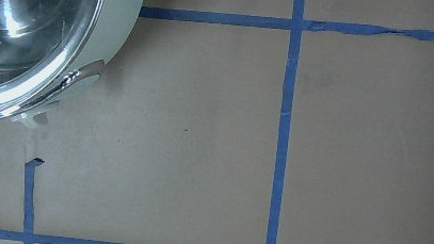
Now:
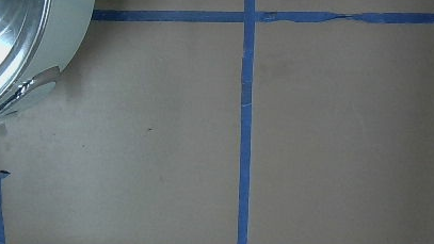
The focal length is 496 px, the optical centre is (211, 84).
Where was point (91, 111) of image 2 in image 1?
[129, 107]
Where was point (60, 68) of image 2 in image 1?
[104, 62]
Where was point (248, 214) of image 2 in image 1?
[279, 225]
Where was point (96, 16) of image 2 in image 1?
[143, 13]
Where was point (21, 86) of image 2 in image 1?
[67, 77]
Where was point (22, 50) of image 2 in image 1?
[72, 41]
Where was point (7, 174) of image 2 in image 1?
[42, 162]
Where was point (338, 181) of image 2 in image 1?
[374, 200]
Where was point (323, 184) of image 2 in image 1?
[358, 202]
